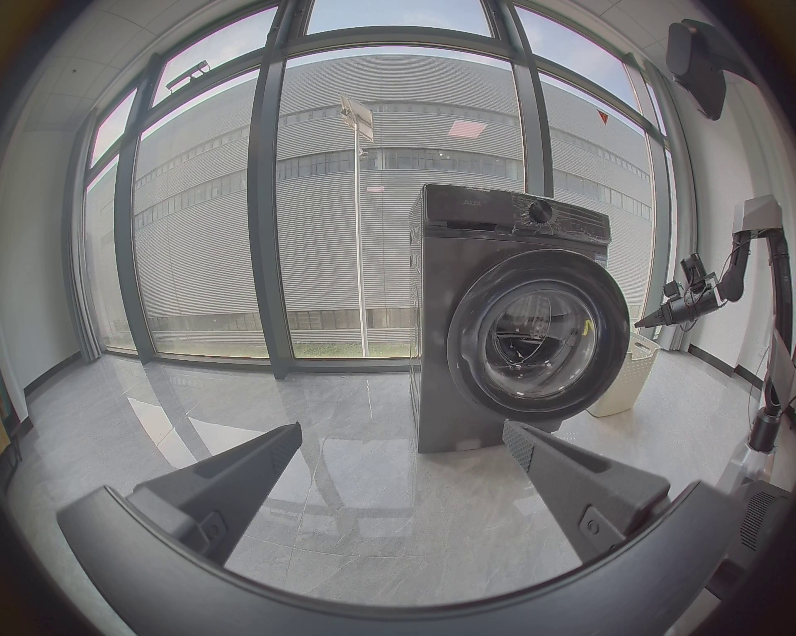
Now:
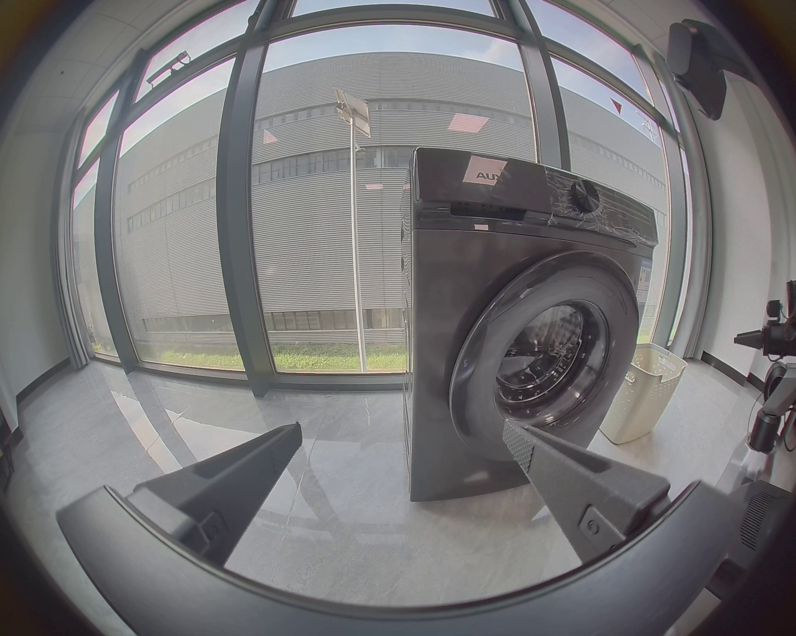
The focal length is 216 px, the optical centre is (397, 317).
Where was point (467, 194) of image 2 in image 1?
[458, 215]
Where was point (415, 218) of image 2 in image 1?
[423, 231]
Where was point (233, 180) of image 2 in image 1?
[262, 187]
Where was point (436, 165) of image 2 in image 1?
[438, 195]
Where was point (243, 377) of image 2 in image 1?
[265, 362]
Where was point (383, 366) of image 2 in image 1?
[392, 351]
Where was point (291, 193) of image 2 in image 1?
[313, 200]
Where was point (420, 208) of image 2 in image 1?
[427, 225]
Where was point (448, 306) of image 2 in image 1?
[446, 286]
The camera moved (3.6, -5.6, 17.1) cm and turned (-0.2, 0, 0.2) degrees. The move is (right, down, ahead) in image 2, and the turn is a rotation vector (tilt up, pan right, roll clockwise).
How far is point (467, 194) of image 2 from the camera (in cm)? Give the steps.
In image 1: (458, 215)
Lens distortion: too large to triangulate
Depth by eye ≈ 26.4 cm
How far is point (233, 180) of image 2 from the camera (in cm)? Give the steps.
In image 1: (262, 187)
Lens distortion: too large to triangulate
Depth by eye ≈ 69.3 cm
